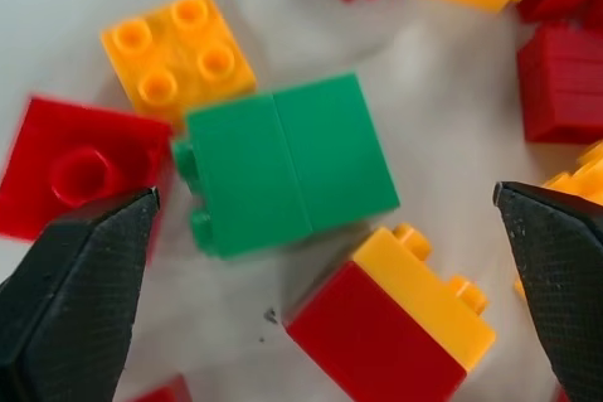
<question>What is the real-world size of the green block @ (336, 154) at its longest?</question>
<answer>Estimated 33 mm.</answer>
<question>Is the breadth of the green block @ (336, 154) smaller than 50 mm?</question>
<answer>Yes</answer>
